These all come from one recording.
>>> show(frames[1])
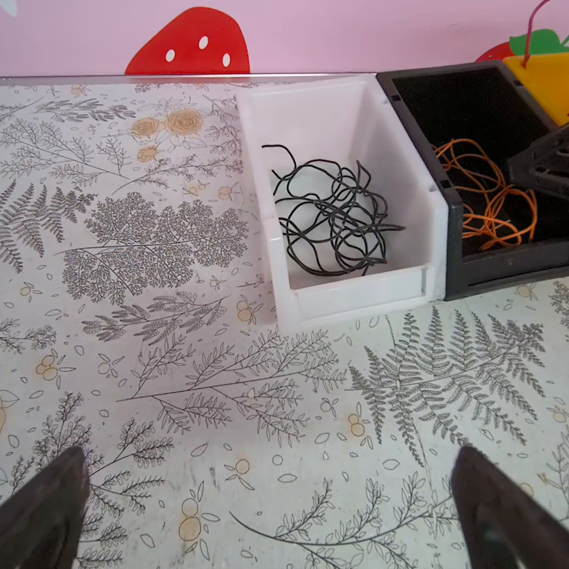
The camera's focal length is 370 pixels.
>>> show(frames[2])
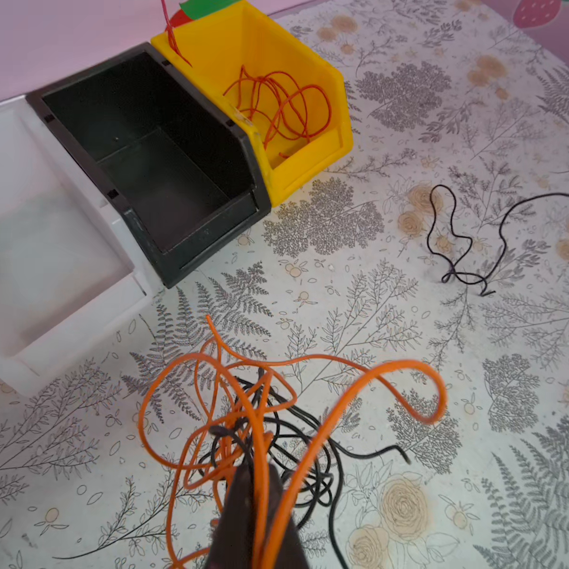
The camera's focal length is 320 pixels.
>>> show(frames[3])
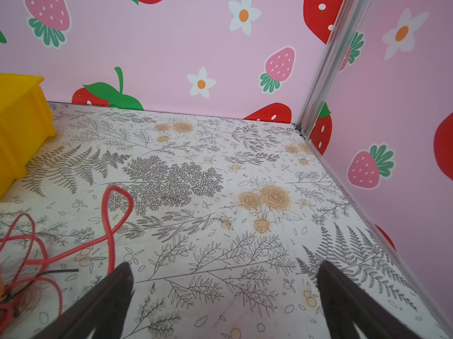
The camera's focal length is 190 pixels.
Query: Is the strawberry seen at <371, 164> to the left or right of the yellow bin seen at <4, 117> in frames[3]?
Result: right
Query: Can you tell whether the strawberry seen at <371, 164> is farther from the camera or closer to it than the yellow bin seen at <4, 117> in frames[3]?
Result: farther
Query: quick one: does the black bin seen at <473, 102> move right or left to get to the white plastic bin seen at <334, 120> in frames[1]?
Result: left
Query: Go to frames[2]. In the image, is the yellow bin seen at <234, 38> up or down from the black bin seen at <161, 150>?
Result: up
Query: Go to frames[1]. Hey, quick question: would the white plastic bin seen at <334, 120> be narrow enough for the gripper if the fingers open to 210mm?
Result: yes
